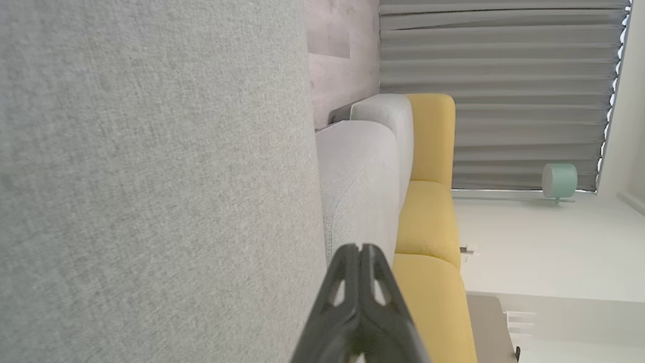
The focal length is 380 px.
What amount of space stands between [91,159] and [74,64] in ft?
0.10

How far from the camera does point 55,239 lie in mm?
117

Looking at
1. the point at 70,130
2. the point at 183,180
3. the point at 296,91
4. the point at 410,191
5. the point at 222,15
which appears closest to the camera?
the point at 70,130

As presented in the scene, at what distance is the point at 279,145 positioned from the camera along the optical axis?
0.902ft

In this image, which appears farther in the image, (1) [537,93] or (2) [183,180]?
(1) [537,93]

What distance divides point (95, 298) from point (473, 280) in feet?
7.00

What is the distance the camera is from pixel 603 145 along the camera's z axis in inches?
124.16

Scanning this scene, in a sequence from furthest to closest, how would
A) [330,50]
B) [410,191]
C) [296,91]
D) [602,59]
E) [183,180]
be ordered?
[602,59] > [410,191] > [330,50] > [296,91] > [183,180]

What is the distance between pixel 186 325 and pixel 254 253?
6.8 centimetres

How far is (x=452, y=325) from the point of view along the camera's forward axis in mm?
1198

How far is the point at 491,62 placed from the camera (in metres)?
3.23

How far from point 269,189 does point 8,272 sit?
159mm

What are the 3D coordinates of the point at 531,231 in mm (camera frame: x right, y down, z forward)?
(1478, 351, 2566)

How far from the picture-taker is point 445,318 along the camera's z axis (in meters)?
1.23

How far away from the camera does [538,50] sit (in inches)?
122.90

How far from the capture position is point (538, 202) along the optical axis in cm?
313.4

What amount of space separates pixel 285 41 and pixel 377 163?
0.77 meters

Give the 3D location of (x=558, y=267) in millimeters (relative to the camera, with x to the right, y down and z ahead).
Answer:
(1369, 491, 2066)

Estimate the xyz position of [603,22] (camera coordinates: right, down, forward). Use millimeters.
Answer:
(2226, -1278, 2956)

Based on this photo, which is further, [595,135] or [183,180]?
[595,135]

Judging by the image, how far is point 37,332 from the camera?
11.0cm
